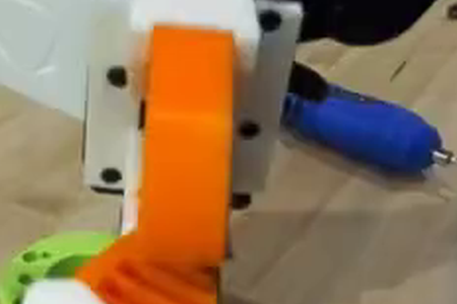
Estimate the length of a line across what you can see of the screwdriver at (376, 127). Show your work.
Real size ≈ 4.7 cm
Edges: (364, 165), (385, 103)
Apparent size = sqrt((385 - 364)^2 + (165 - 103)^2) = 65 px
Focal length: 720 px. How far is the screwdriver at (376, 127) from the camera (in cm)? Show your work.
Distance = focal length * real size / apparent size = 720 * 4.7 / 65 = 52.1 cm
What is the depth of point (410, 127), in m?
0.505
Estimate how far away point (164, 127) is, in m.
0.152
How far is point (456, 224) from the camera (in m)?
0.480
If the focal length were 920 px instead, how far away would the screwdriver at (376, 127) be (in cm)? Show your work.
Distance = focal length * real size / apparent size = 920 * 4.7 / 65 = 66.5 cm
